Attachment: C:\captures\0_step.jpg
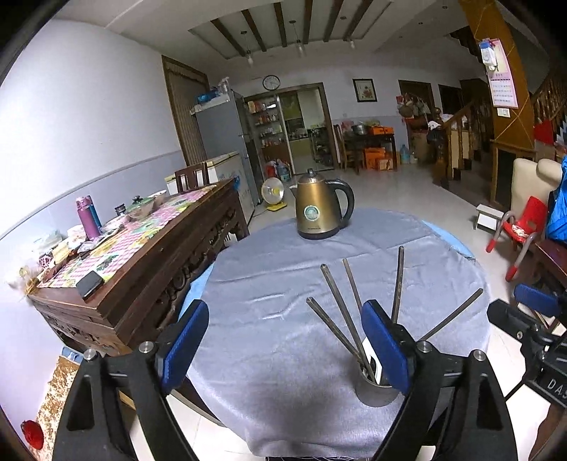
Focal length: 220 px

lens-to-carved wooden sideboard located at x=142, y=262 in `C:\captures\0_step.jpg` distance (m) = 0.42
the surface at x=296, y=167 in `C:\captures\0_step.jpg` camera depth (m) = 4.60
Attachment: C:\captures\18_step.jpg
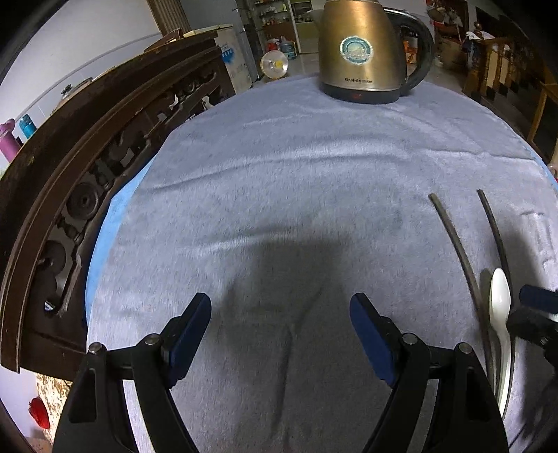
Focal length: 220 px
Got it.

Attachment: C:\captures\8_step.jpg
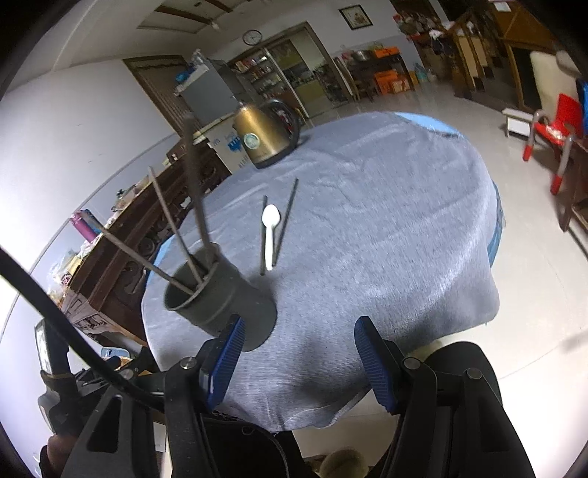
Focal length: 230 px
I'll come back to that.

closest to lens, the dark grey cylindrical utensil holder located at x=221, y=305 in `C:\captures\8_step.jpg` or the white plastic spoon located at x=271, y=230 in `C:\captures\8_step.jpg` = dark grey cylindrical utensil holder
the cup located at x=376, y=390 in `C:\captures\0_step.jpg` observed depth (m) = 0.20
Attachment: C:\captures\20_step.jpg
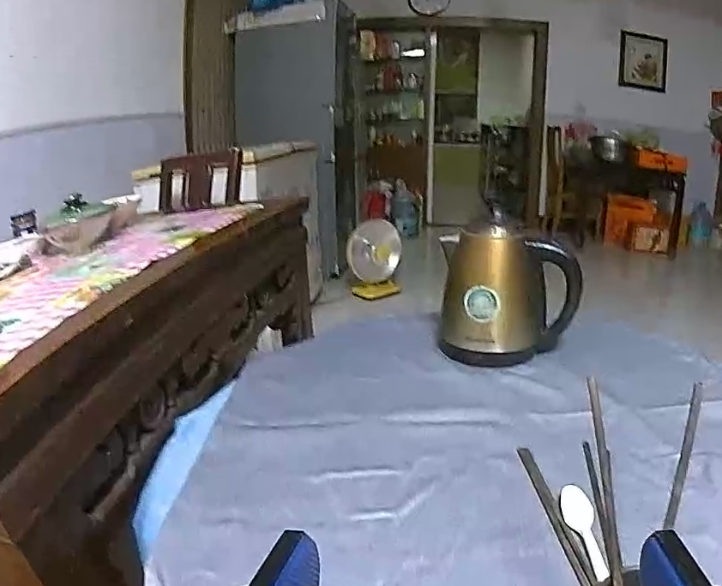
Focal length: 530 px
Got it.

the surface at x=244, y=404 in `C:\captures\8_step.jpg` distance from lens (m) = 0.20
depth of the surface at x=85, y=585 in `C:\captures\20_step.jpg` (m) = 0.42
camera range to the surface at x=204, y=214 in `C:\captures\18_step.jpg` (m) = 0.21
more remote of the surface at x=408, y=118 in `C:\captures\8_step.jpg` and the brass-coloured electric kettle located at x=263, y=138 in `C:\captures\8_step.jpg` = brass-coloured electric kettle located at x=263, y=138 in `C:\captures\8_step.jpg`
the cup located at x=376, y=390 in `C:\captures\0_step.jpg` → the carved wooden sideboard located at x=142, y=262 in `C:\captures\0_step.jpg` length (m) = 0.50
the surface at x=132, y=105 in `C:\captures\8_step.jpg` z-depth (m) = 1.58
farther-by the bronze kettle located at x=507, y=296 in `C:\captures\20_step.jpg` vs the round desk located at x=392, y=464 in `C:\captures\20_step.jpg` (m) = 0.18
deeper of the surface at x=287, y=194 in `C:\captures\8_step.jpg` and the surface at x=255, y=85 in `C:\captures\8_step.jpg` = surface at x=255, y=85 in `C:\captures\8_step.jpg`
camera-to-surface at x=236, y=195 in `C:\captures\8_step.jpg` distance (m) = 0.63
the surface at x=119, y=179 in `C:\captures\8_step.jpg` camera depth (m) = 1.45
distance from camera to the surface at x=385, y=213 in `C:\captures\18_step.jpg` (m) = 0.17
